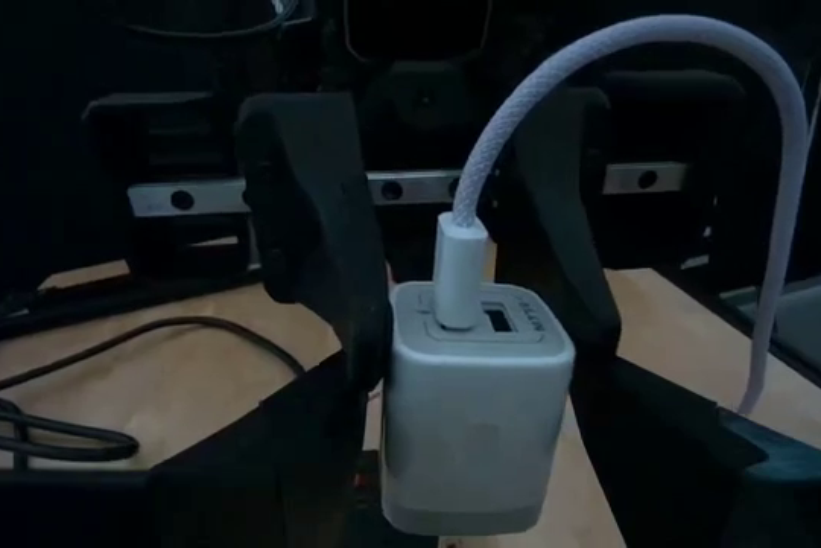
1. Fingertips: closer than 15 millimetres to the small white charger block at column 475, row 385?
No
